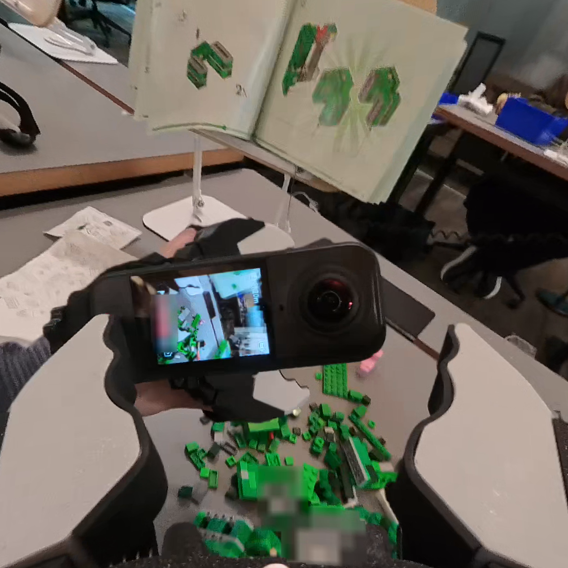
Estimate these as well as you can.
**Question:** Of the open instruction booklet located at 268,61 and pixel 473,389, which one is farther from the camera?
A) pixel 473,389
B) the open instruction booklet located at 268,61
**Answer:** B) the open instruction booklet located at 268,61

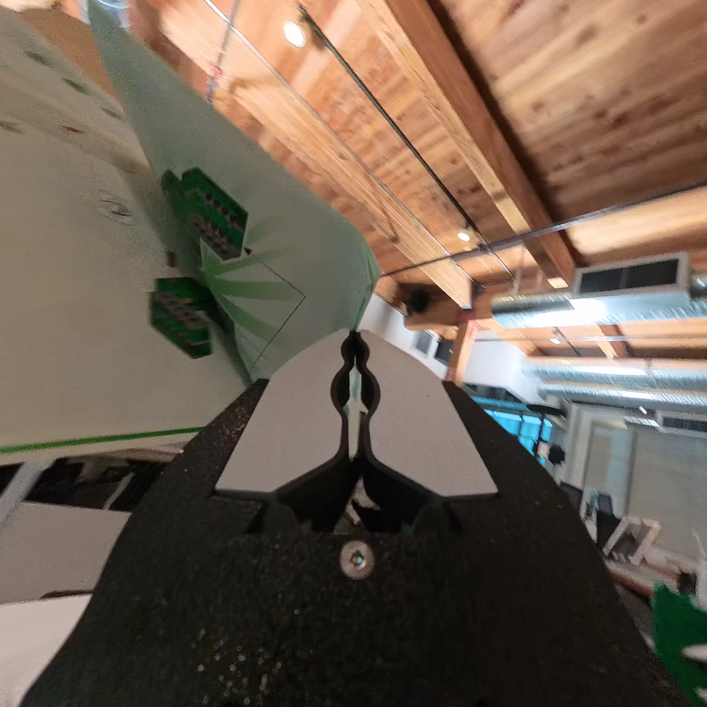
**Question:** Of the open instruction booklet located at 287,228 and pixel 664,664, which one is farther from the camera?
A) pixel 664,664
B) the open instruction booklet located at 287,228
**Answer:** A) pixel 664,664

